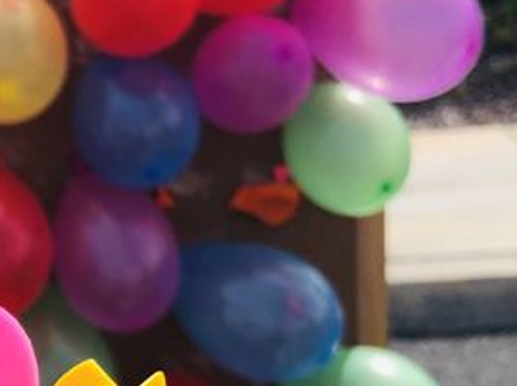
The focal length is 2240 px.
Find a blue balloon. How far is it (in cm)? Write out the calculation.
Pixel: (258, 310)
Opposite edges: (181, 271), (337, 348)
Span in the image = sqrt((337 - 181)**2 + (348 - 271)**2) = 174 px
True span ~ 12.2 cm
Depth = focal length * true span / span in the image = 2240 * 12.2 / 174 = 157.1 cm
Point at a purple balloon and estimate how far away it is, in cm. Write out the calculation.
Pixel: (393, 27)
Opposite edges: (289, 10), (483, 41)
Span in the image = sqrt((483 - 289)**2 + (41 - 10)**2) = 196 px
True span ~ 13.6 cm
Depth = focal length * true span / span in the image = 2240 * 13.6 / 196 = 155.4 cm
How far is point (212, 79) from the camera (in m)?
1.57
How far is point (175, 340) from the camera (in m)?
1.67
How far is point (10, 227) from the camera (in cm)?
156.1
